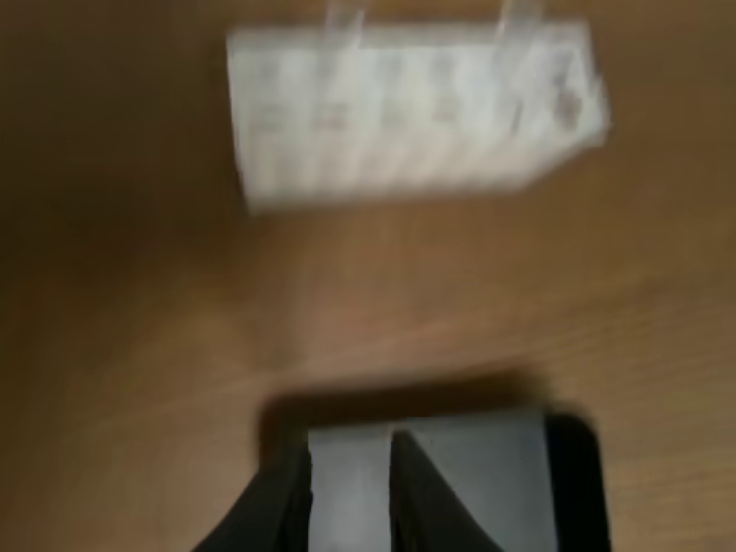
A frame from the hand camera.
<question>Compute the depth of the rack at pixel (413, 114) in camera coordinates. (Unit: m) Return JSON.</question>
<answer>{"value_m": 0.235}</answer>
<question>how far away is the tray at pixel (482, 459) from the spot at (118, 325)
(Unit: m) Return JSON.</question>
<answer>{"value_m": 0.232}</answer>
<question>If I'm looking through this camera, how far away is the tray at pixel (482, 459), in m? Return JSON.</question>
<answer>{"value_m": 0.306}</answer>
<question>From the camera, how far is the spot at (118, 325), in m? Return JSON.</question>
<answer>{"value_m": 0.282}</answer>
<question>The spot at (213, 486): more than 0.7m from the lens or not? Return JSON.</question>
<answer>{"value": false}</answer>
<question>depth of the spot at (34, 230)
(Unit: m) Return JSON.</question>
<answer>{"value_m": 0.279}</answer>
